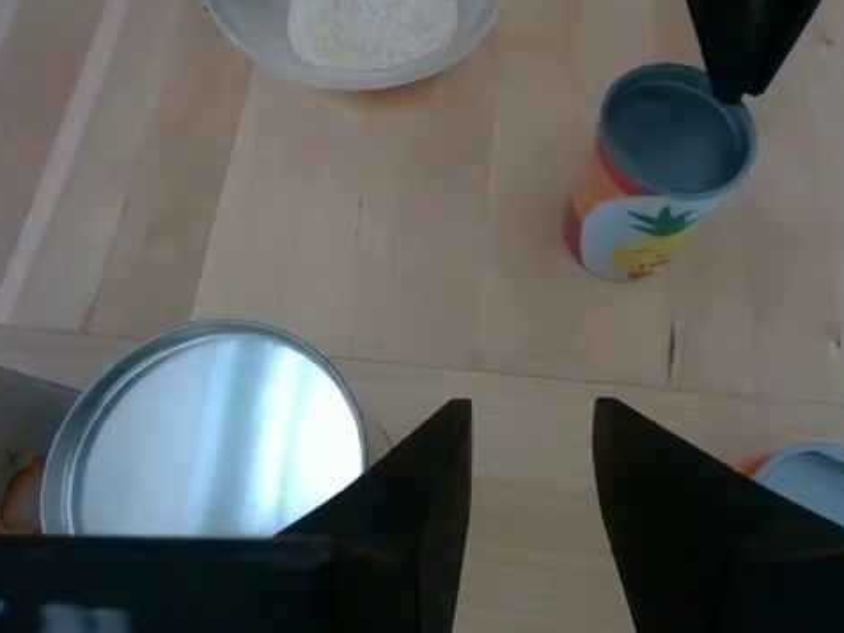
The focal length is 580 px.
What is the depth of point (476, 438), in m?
0.225
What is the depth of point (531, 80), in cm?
33.7
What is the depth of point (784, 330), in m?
0.293
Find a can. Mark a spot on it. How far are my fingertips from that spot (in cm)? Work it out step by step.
Where the fingertips would meet: at (529, 420), depth: about 11.0 cm
Can: at (671, 156), depth: about 22.7 cm
Forward = object depth - fingertip depth = 22.7 - 11.0 = 11.7 cm
Right of the fingertips: about 6.7 cm
Down from the fingertips: about -8.4 cm
Straight-line distance = sqrt(forward^2 + right^2 + down^2) = sqrt(11.7^2 + 6.7^2 + (-8.4)^2) = 15.9 cm
